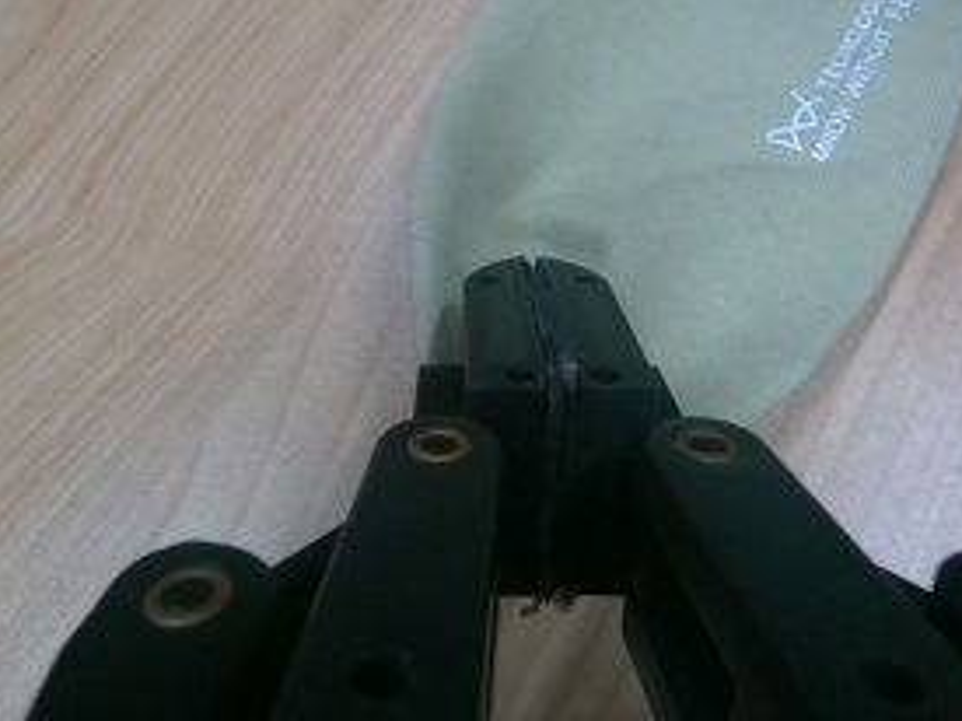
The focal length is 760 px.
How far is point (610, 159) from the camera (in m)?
0.110
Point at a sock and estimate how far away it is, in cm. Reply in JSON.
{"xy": [708, 78], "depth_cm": 11.6}
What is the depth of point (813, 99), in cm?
11.2
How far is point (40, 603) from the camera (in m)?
0.107
